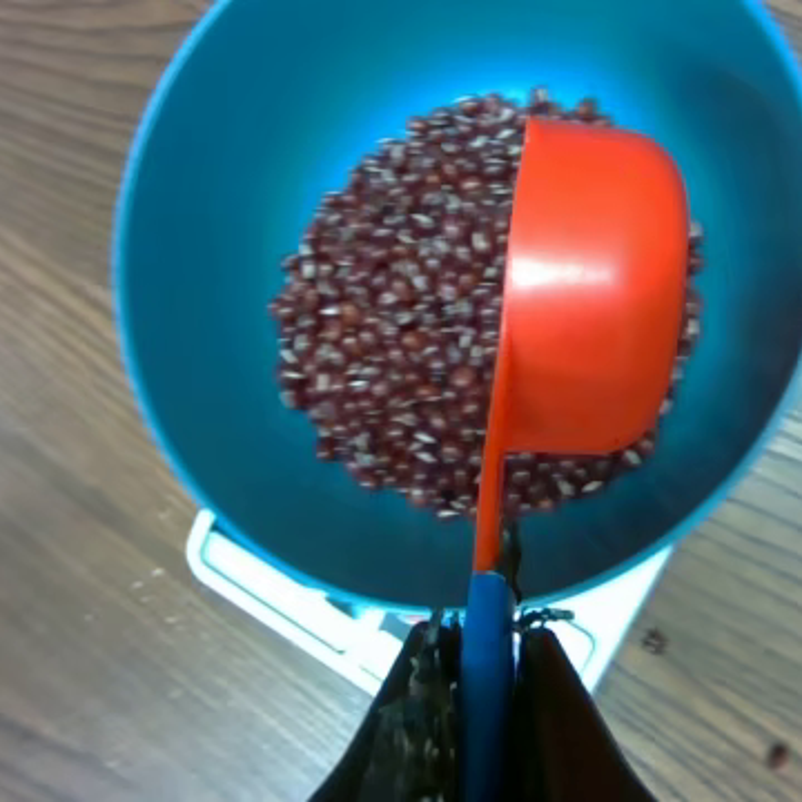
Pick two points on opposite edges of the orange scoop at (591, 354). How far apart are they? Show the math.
True span ~ 2.9 cm
Edges: (500, 344), (671, 364)
Span in pixels = sqrt((671 - 500)**2 + (364 - 344)**2) = 172 px
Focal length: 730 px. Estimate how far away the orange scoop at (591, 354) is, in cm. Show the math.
Distance = focal length * true span / span in pixels = 730 * 2.9 / 172 = 12.3 cm
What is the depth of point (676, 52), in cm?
18.1
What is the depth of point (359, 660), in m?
0.25
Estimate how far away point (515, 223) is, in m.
0.11
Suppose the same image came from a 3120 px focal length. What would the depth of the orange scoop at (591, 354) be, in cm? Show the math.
Distance = focal length * true span / span in pixels = 3120 * 2.9 / 172 = 52.6 cm
